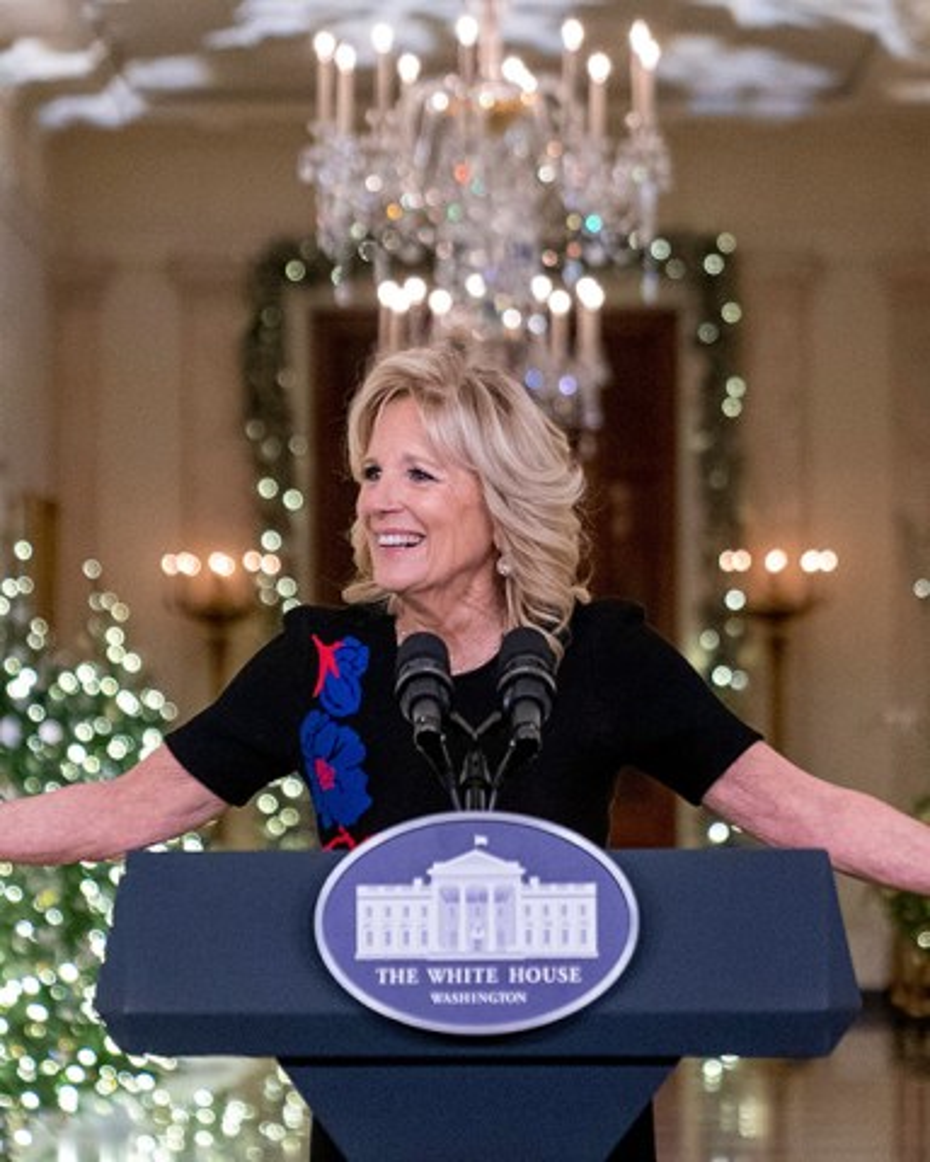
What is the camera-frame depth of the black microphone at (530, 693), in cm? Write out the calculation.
Edge pixels: (528, 626), (523, 758)
Physical size across the view ≈ 11.9 cm
Size in the image = √((528 − 523)² + (758 − 626)²) = 132 px
Focal length ≈ 4860 px
Distance = focal length × physical size / size in the image = 4860 × 11.9 / 132 = 438.1 cm
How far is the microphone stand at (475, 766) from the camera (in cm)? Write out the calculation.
Edge pixels: (414, 742), (539, 742)
Physical size across the view ≈ 11.2 cm
Size in the image = 539 − 414 = 125 px
Distance = focal length × physical size / size in the image = 4860 × 11.2 / 125 = 435.5 cm
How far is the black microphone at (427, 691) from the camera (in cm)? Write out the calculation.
Edge pixels: (427, 633), (423, 751)
Physical size across the view ≈ 10.7 cm
Size in the image = √((427 − 423)² + (751 − 633)²) = 118 px
Distance = focal length × physical size / size in the image = 4860 × 10.7 / 118 = 440.7 cm
